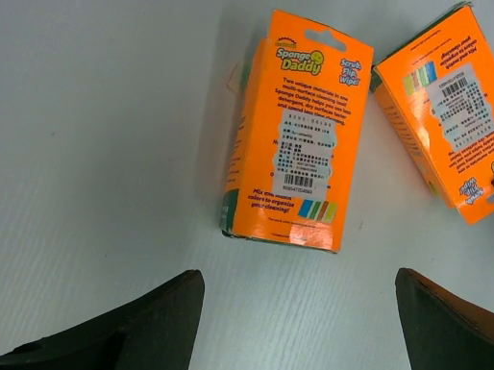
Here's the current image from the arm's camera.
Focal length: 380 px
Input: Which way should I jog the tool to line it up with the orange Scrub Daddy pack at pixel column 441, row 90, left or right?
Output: right
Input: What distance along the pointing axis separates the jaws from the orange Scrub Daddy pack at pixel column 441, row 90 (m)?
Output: roughly 0.16 m
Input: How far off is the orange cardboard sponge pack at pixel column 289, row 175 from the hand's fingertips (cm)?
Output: roughly 9 cm
